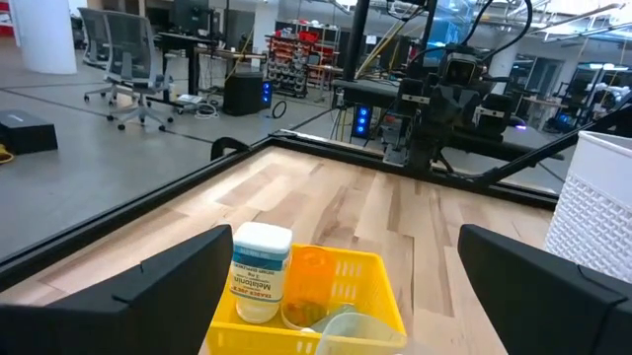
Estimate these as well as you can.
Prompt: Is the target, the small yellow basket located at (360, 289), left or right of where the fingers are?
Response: Right

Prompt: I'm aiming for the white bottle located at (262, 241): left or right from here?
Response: Left

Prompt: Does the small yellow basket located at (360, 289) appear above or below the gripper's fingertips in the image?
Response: Below

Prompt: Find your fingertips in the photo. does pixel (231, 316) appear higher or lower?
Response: Lower

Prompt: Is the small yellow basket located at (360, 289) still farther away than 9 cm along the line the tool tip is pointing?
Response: Yes

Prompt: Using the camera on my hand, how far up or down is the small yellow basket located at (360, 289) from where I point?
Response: Down by 15.2 cm

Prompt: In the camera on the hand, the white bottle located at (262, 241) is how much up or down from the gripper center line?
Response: Down by 7.9 cm

